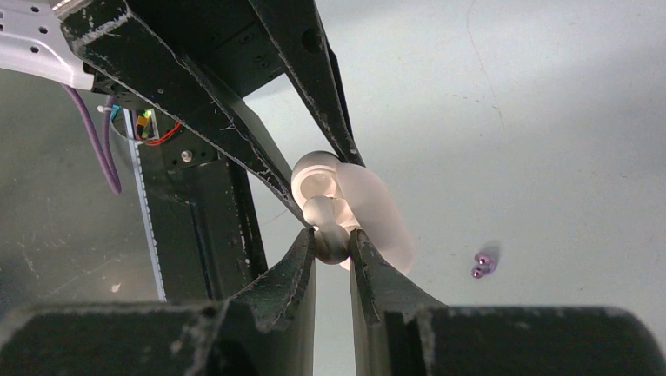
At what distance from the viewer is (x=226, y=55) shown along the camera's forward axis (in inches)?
6.16

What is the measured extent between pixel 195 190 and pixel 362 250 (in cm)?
40.7

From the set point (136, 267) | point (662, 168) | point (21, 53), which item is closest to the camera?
point (21, 53)

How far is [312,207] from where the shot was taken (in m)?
0.144

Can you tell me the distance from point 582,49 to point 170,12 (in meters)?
0.456

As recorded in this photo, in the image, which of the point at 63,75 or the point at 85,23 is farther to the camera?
the point at 63,75

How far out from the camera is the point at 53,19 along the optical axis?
318 millimetres

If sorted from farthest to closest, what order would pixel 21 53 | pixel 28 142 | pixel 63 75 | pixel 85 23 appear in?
pixel 28 142, pixel 63 75, pixel 21 53, pixel 85 23

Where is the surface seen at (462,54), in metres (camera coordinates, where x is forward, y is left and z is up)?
(0.437, -0.151, 0.157)

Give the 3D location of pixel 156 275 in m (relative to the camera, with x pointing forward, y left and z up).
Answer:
(0.480, 0.228, -0.113)

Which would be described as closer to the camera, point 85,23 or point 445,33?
point 85,23

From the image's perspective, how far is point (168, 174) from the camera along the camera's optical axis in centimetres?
48.2

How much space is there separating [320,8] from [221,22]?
367 mm

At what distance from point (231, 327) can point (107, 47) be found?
10.3 centimetres

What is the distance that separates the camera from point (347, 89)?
45.5cm

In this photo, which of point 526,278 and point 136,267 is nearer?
point 526,278

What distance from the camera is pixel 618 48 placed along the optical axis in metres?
0.411

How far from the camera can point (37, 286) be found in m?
0.505

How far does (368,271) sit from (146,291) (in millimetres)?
471

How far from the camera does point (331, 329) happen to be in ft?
1.461

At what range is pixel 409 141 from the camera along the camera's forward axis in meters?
0.441

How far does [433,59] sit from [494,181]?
0.525 ft

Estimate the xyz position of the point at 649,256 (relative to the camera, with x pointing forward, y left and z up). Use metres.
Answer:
(0.395, -0.342, -0.074)
